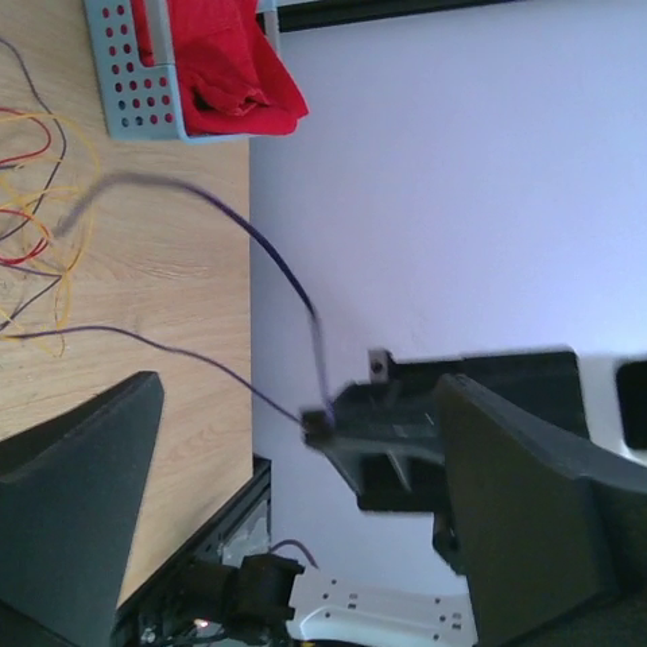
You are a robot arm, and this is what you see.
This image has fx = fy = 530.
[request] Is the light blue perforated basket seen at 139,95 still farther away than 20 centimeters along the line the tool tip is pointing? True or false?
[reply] true
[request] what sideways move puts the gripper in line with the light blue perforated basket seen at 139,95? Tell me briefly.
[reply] 12.9 centimeters to the left, approximately.
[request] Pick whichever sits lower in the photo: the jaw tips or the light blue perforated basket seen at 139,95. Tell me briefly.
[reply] In the photo, the jaw tips appear lower than the light blue perforated basket seen at 139,95.
